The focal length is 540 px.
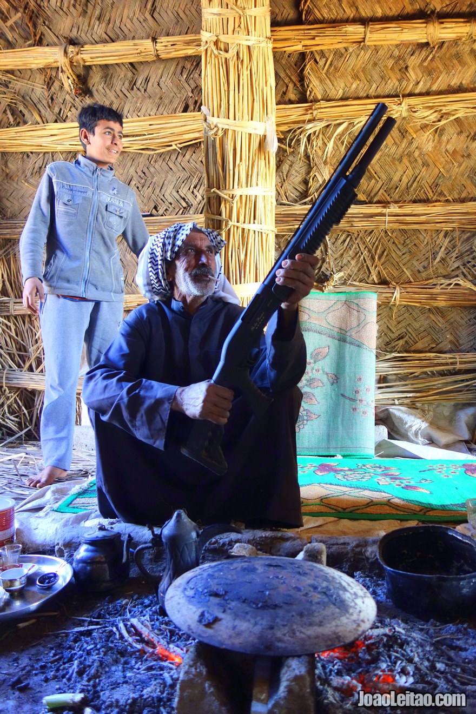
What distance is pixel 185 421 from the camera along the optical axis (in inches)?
77.9

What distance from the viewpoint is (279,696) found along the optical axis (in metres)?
1.03

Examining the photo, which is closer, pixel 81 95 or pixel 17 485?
pixel 17 485

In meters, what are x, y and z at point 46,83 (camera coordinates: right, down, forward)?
(-1.36, -1.94, 3.85)

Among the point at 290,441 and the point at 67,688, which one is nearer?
the point at 67,688

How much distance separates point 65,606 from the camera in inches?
68.7

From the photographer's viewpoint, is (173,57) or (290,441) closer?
(290,441)

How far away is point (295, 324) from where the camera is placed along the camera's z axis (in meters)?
1.91

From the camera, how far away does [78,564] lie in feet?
5.77

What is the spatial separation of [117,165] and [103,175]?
807 mm

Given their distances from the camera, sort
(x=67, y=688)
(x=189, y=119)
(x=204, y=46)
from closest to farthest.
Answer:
(x=67, y=688) → (x=204, y=46) → (x=189, y=119)

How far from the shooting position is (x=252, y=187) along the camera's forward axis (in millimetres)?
2926

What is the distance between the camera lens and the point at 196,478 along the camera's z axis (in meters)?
2.04

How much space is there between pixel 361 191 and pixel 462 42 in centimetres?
114

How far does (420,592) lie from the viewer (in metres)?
1.57

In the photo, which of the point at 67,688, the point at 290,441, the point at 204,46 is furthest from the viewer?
the point at 204,46

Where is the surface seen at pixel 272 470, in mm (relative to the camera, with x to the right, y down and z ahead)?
(126, 416, 1989)

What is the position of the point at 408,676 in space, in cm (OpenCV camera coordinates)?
(40, 76, 128)

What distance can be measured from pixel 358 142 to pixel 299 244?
1.14ft

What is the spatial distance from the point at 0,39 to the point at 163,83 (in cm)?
122

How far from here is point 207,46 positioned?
2.83 meters

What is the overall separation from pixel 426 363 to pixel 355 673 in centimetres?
288

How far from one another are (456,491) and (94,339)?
2.02 metres
